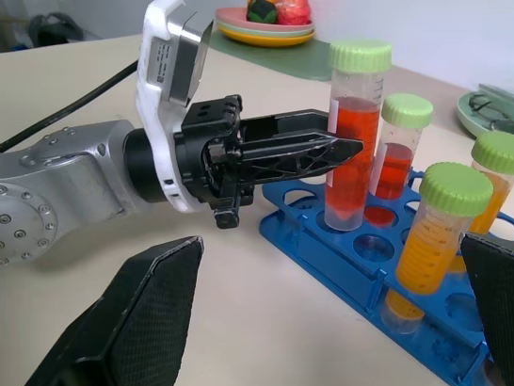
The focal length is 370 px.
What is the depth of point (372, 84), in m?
0.20
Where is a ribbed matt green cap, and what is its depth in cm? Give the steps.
Location: (359, 56)
Edge pixels: (330, 56), (391, 56)
Size in the image = 391 - 330 = 61 px
True size ~ 3.1 cm
Distance from the camera = focal length * true size / size in the image = 370 * 3.1 / 61 = 18.8 cm
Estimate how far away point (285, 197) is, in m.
0.29
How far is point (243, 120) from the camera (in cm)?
24.1
